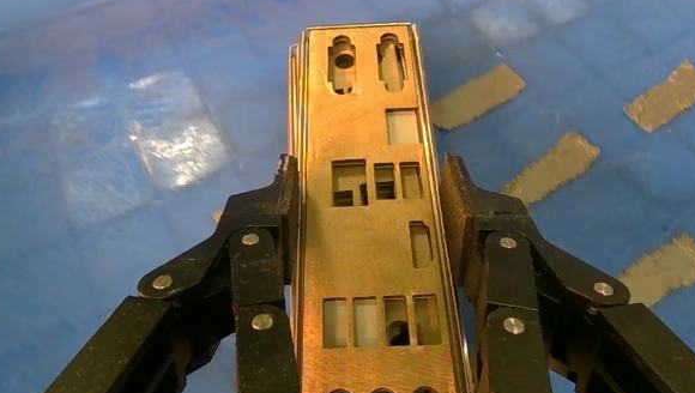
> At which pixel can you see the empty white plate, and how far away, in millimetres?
Not in view
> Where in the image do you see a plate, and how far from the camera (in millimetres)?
(366,103), 179 mm
